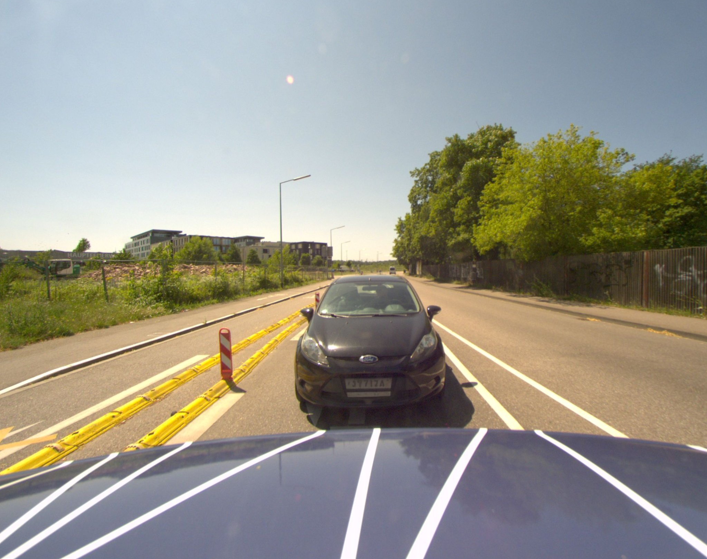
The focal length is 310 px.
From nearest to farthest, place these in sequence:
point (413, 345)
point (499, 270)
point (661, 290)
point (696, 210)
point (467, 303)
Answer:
1. point (413, 345)
2. point (661, 290)
3. point (467, 303)
4. point (499, 270)
5. point (696, 210)

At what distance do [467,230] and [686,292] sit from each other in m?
13.9

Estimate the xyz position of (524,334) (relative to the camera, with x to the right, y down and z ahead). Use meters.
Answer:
(4.41, 1.40, 7.75)

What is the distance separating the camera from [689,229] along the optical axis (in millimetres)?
41307

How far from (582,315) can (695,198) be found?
201 feet

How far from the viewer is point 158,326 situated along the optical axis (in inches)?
396

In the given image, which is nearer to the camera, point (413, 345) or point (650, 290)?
point (413, 345)

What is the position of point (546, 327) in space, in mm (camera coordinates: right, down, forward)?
(5745, 1397, 8892)

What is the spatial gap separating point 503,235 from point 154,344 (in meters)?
13.9

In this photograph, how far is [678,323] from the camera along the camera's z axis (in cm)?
814

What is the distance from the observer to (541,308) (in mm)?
12256

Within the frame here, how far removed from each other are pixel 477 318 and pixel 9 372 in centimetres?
1100

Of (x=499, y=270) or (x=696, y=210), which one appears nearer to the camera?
(x=499, y=270)

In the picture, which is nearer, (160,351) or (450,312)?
(160,351)

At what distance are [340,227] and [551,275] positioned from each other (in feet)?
133

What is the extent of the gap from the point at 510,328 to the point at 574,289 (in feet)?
24.5

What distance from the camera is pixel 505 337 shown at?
24.6 feet

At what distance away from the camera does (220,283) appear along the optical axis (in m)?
16.4

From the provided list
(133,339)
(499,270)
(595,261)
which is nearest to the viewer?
(133,339)

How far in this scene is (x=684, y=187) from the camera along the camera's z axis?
136ft

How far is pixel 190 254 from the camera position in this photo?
67.0m

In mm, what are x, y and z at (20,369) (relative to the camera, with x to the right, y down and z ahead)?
(-5786, 1556, 6059)

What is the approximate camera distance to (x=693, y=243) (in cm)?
4034
